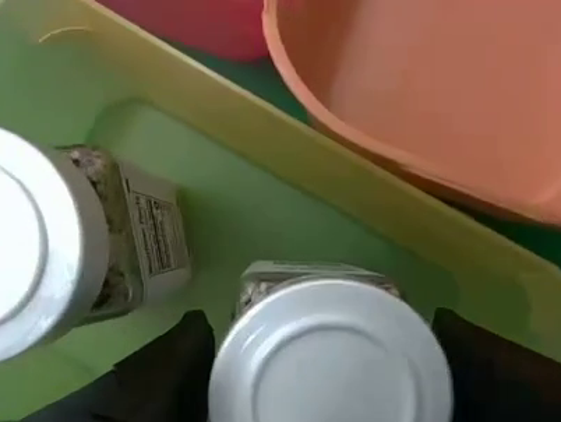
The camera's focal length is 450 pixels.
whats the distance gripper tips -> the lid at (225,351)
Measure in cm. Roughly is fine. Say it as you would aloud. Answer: Four centimetres
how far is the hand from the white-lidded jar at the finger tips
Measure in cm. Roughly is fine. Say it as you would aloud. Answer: Three centimetres
